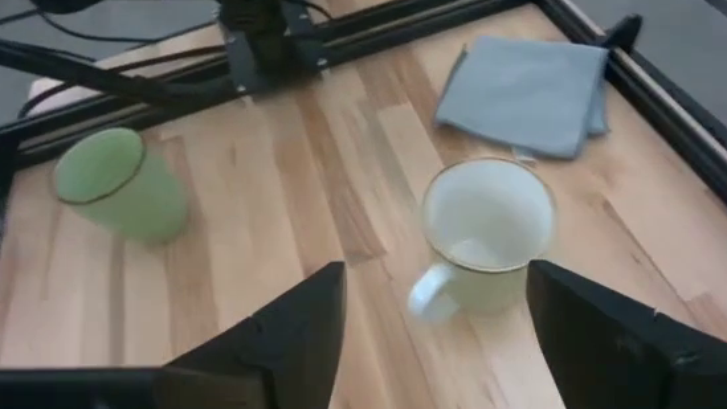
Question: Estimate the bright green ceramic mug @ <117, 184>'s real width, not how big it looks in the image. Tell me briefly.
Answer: From the image, the width of the bright green ceramic mug @ <117, 184> is estimated at 8.0cm.

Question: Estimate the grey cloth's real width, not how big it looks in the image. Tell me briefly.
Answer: From the image, the width of the grey cloth is estimated at 17.7cm.

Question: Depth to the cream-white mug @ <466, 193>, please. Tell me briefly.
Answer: The cream-white mug @ <466, 193> sits 34.0cm from the camera.

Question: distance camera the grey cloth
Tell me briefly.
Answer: The grey cloth appears at a camera distance of 49.1cm.

